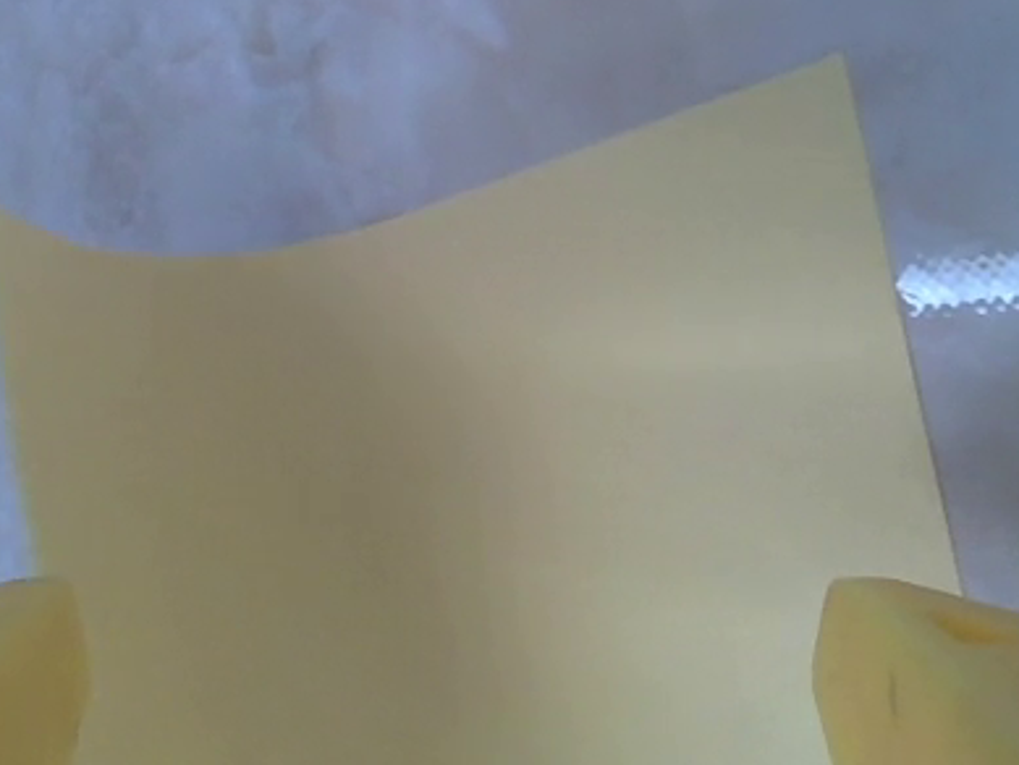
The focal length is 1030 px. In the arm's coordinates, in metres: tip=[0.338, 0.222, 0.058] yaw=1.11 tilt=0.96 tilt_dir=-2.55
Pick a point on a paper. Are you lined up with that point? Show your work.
Paper: pixel (454, 512)
Spot straight below the gripper: (775, 520)
Error right in the picture ≈ -0.062 m
Error up in the picture ≈ -0.014 m
Picture right, in the arm's axes = (cos(yaw), sin(yaw)) = (cos(1.11), sin(1.11)) = (0.445, 0.896)
Picture up, in the arm's axes = (-sin(yaw), cos(yaw)) = (-0.896, 0.445)
Move = error right · picture right + error up · picture up = -0.062 · (0.445, 0.896) + (-0.014) · (-0.896, 0.445) = (-0.015, -0.062) m
Target = tip + move = (0.338, 0.222) + (-0.015, -0.062) = (0.323, 0.160) m
Distance to move = √((-0.015)² + (-0.062)²) = 0.064 m
Lined up (within 0.02 m)? 0.064 ≥ 0.02, so no
